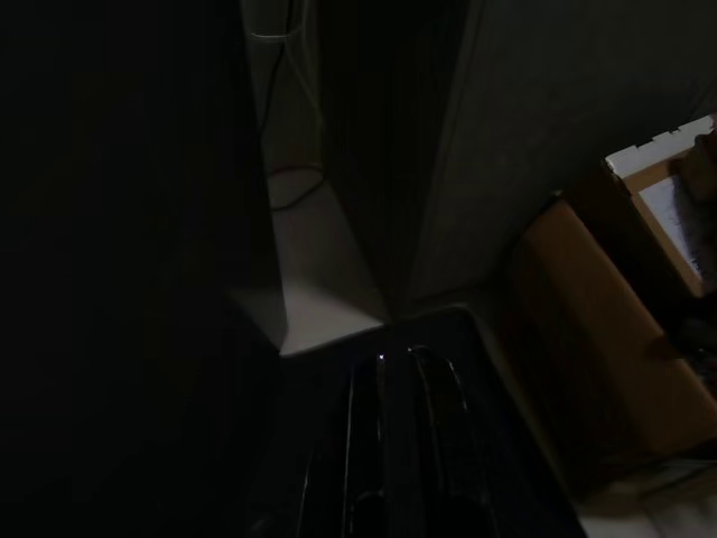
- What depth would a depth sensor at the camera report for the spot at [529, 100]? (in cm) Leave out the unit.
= 49.3
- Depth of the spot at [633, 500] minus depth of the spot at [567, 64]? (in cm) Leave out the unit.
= 22.0
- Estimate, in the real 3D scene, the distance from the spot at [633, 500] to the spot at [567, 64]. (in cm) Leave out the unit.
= 64.5
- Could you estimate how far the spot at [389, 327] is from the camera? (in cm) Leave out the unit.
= 82.0
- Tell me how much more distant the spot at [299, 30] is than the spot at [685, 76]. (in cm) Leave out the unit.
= 23.3
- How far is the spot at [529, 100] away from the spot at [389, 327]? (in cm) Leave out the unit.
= 45.9
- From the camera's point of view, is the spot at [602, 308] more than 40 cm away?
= Yes
